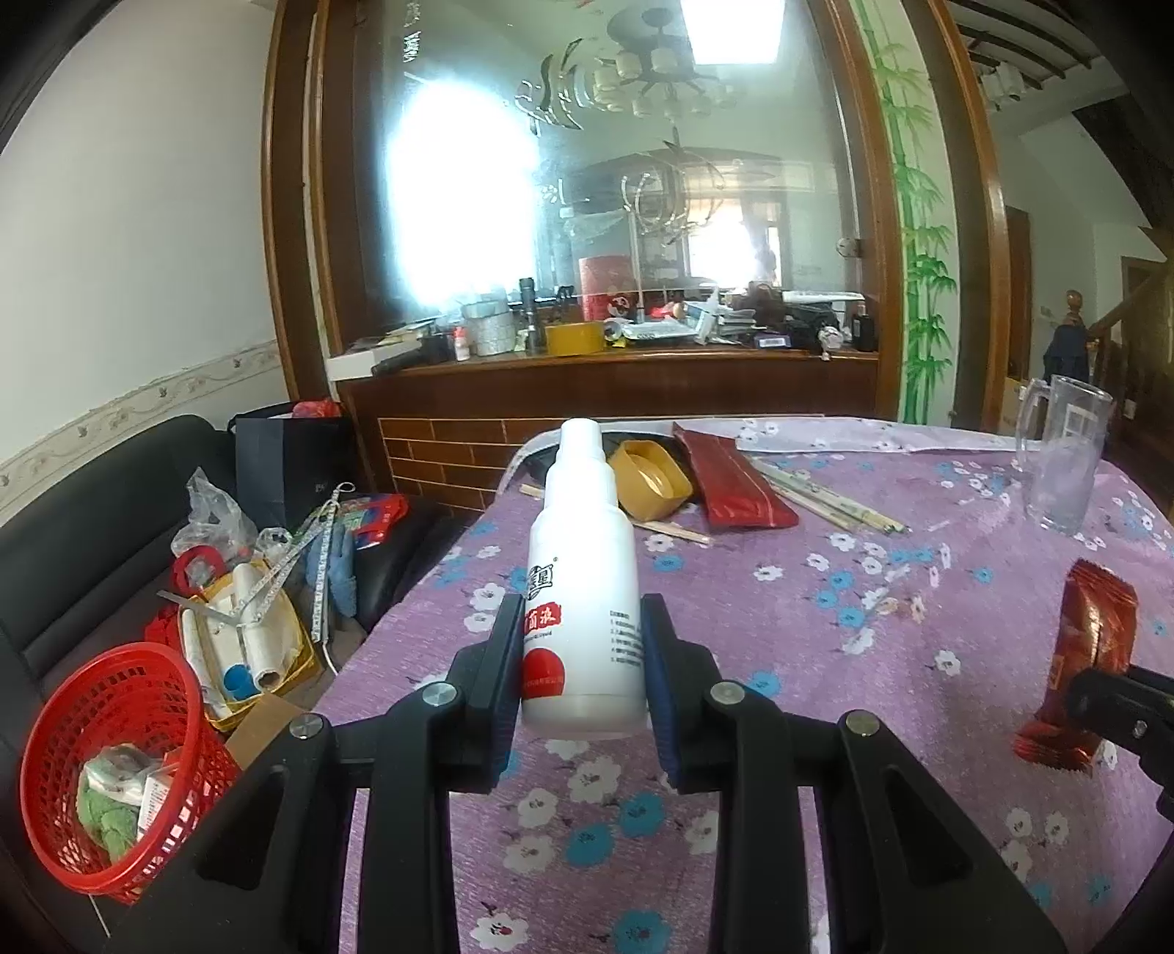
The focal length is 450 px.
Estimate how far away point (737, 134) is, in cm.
65.2
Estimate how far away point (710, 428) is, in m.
0.537
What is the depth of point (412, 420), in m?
0.965
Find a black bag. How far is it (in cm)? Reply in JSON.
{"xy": [291, 461], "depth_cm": 87.5}
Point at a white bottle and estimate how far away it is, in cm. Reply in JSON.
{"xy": [580, 650], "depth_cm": 9.6}
